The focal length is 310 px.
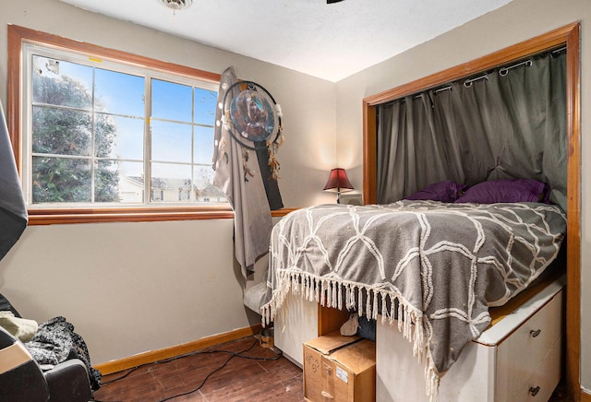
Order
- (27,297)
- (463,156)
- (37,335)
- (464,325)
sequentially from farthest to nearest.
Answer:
(463,156)
(27,297)
(37,335)
(464,325)

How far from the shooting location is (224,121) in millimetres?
2439

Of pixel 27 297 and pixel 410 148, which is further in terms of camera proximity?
pixel 410 148

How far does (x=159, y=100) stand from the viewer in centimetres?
232

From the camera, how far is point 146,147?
7.39 ft

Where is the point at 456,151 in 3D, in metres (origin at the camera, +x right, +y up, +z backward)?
(1.41, 0.43, -2.71)

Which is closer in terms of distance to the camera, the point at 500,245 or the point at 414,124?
the point at 500,245

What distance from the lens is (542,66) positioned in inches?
86.4

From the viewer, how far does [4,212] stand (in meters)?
1.52

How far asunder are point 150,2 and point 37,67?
31.5 inches

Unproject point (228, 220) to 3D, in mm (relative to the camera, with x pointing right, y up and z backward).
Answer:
(-541, -160, -2504)

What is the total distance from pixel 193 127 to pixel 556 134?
264 cm

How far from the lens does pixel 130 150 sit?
220 centimetres

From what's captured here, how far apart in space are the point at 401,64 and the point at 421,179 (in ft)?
3.46

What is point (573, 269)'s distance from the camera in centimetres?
173

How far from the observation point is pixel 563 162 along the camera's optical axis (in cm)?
210

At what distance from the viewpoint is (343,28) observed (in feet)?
7.34

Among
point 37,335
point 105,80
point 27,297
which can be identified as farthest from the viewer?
point 105,80

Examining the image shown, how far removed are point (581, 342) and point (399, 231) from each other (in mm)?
1370

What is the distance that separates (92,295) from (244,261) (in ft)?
3.34

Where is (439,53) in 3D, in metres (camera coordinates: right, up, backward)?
(1.10, 1.12, -2.37)

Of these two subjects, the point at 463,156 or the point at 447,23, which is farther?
the point at 463,156

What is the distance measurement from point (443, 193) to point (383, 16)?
1472 millimetres
